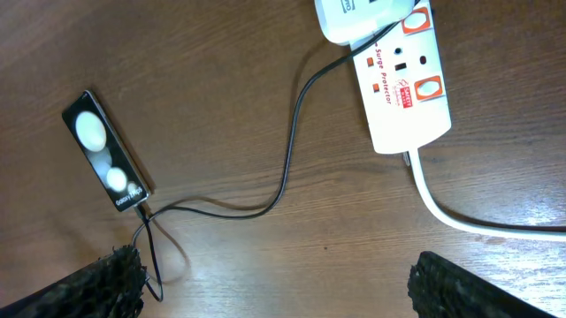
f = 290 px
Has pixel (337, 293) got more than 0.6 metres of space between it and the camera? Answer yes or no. no
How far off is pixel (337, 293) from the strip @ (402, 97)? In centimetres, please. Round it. approx. 24 centimetres
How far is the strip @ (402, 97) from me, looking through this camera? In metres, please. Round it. approx. 0.24 metres
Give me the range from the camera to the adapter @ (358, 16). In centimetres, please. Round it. approx. 21 centimetres
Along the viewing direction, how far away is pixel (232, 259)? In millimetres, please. approx. 380 millimetres
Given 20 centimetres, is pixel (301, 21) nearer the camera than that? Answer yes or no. no
